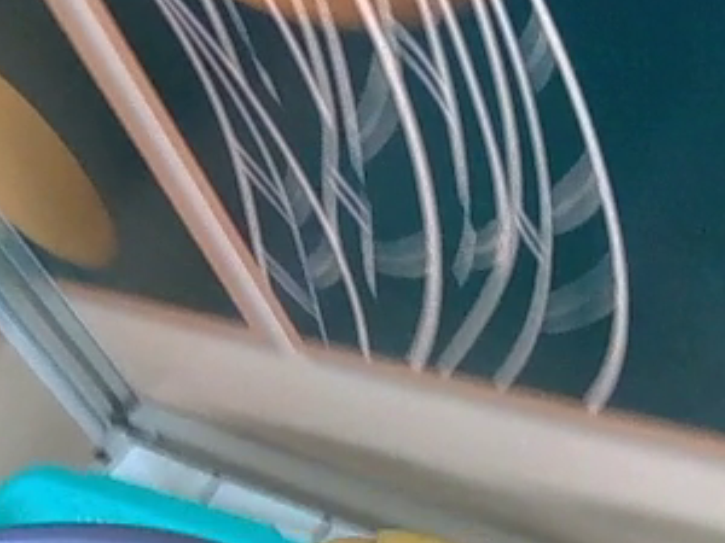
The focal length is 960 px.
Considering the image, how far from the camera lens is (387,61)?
33.3cm

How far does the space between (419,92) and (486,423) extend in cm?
20.0

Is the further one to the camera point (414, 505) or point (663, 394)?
point (414, 505)

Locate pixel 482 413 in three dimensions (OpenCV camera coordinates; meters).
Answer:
(0.059, 0.070, 0.472)

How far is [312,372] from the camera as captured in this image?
0.55m

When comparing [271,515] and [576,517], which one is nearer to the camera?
[576,517]

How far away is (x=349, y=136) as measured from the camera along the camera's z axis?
1.231 feet

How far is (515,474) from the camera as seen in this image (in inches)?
19.48

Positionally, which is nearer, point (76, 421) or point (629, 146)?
point (629, 146)

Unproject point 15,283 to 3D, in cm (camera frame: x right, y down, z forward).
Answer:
(-25.1, 0.9, 69.0)

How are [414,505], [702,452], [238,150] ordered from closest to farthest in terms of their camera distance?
[702,452], [238,150], [414,505]

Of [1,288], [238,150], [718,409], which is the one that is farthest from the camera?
[1,288]

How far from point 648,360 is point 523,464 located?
133 millimetres

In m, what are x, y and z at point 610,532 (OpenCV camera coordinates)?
(0.123, 0.130, 0.481)

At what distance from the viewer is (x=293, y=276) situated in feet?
1.58

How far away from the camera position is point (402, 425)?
20.86 inches

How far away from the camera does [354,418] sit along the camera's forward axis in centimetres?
56.1

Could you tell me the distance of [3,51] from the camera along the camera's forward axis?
19.39 inches

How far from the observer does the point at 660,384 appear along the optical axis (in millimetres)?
375

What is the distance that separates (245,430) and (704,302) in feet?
1.37

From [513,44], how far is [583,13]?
0.093 ft

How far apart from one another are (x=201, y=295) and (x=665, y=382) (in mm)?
286

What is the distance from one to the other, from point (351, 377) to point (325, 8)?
24.5 cm
